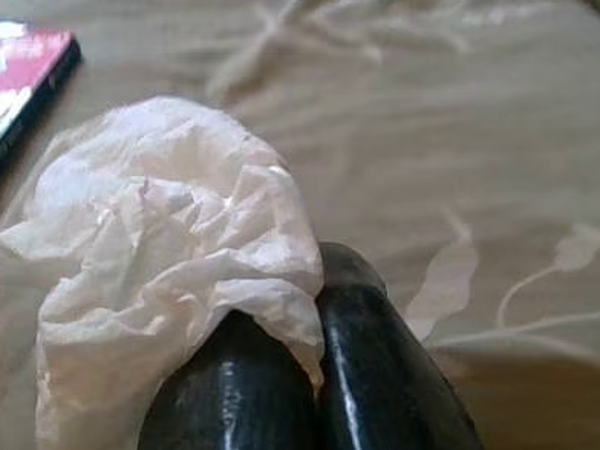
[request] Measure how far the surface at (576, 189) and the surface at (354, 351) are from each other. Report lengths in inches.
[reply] 10.6 inches.
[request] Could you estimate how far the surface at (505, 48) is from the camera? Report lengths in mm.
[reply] 372 millimeters.
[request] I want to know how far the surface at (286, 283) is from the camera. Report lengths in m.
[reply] 0.067 meters.
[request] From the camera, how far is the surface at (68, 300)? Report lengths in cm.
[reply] 7.2 centimeters.
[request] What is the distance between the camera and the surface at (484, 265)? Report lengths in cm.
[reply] 26.7 centimeters.
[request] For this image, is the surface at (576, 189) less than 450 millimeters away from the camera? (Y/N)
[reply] Y.
